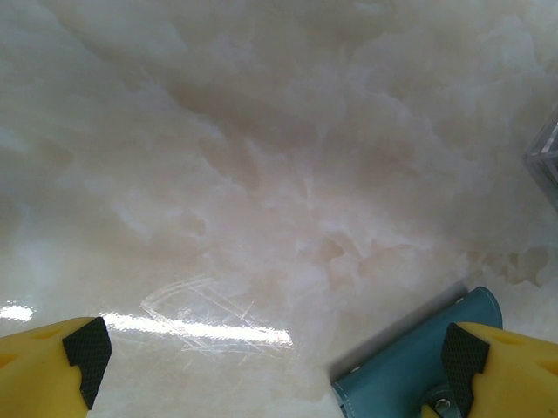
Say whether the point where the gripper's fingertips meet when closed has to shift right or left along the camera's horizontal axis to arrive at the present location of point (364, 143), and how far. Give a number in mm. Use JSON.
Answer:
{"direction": "right", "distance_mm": 41}

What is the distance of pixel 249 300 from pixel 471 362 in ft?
0.309

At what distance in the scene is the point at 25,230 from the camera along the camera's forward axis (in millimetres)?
119

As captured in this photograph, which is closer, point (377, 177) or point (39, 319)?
point (39, 319)

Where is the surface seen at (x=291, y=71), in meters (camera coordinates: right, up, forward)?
(0.008, 0.057, 0.140)

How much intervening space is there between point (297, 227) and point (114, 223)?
3.00 inches

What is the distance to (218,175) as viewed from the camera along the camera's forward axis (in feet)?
0.455

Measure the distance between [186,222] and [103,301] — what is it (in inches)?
1.75

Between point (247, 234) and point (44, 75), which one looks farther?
point (247, 234)

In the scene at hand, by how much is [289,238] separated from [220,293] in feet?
0.128

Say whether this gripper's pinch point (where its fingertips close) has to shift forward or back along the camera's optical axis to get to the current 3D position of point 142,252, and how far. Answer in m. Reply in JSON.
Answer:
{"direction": "forward", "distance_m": 0.041}

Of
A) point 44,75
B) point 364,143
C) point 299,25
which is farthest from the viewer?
point 364,143

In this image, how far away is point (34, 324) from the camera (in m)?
0.127

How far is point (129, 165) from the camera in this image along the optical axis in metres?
0.126

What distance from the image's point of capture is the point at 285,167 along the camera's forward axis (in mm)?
148

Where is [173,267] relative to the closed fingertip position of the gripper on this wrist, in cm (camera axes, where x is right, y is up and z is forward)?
(-4.2, 1.1, 4.7)

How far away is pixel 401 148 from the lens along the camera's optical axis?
0.548 feet

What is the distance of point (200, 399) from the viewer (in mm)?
158

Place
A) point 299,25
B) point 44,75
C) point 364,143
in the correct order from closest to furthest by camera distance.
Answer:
point 44,75 → point 299,25 → point 364,143

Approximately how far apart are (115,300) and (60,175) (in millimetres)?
52

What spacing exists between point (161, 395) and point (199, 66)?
0.140m

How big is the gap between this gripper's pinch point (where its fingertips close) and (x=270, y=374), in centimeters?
8.8

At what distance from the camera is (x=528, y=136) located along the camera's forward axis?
0.196 meters

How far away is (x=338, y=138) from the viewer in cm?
15.4

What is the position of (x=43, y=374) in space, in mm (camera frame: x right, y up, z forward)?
(-47, -34, 70)

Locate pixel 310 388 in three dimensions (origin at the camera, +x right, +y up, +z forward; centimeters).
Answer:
(2.0, -9.4, 18.0)

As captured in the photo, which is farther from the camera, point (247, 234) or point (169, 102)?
point (247, 234)
